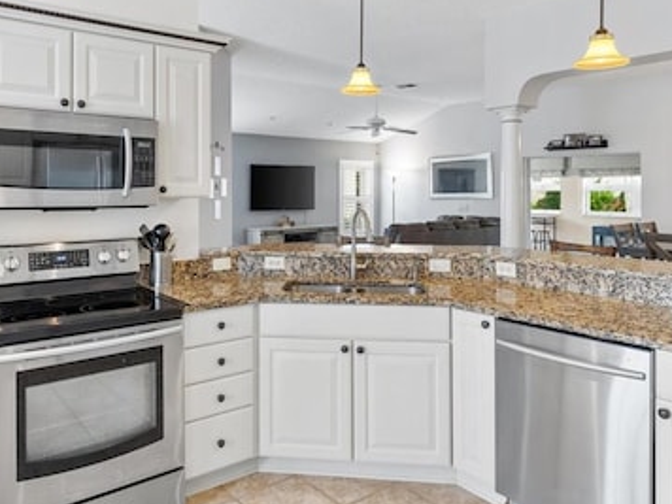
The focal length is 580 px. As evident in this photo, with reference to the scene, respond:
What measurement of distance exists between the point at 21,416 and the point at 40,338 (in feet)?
0.88

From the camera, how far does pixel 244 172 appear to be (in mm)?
9501

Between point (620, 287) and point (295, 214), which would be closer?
point (620, 287)

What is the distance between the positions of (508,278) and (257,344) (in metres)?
1.37

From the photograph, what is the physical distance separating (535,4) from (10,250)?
3783 millimetres

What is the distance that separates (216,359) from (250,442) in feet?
1.47

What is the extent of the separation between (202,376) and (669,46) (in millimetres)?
3272

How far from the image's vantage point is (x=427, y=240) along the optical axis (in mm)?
7490

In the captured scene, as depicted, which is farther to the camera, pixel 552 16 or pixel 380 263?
pixel 552 16

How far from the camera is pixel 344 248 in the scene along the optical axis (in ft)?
11.0

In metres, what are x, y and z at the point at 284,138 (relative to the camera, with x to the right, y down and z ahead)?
(-0.91, -1.99, 9.92)

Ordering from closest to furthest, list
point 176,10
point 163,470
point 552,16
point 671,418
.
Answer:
point 671,418, point 163,470, point 176,10, point 552,16

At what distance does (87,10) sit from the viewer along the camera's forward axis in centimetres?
251

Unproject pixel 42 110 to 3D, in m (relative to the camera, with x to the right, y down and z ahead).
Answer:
(-1.21, -0.58, 2.28)

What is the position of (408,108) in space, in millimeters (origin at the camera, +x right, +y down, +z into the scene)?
(1183, -2377, 9453)

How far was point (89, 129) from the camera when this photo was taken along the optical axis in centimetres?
240

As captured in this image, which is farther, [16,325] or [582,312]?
[582,312]

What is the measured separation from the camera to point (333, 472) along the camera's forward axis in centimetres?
284

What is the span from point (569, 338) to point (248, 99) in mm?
6398

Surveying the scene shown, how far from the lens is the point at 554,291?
115 inches

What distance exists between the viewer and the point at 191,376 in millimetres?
2541

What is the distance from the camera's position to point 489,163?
361 inches

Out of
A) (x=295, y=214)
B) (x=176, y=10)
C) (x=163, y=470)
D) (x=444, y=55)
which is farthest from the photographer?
(x=295, y=214)
